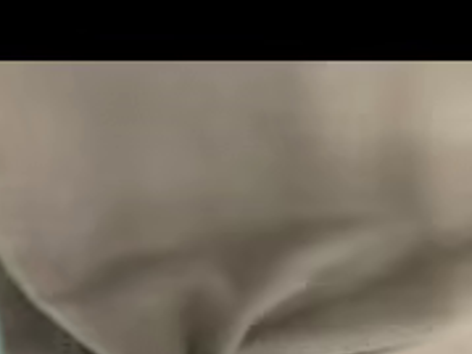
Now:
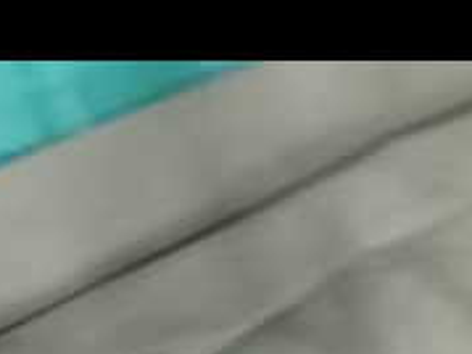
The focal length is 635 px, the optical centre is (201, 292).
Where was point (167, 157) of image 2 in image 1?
out of view
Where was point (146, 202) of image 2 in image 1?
out of view
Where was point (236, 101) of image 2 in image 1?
out of view
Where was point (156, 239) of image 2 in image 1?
out of view
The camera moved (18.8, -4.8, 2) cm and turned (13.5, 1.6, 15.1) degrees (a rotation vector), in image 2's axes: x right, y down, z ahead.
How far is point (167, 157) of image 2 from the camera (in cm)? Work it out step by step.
In image 1: out of view, so can't triangulate
Depth ≈ 20.9 cm
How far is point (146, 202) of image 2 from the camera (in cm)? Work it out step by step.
In image 1: out of view, so can't triangulate
Depth ≈ 20.9 cm
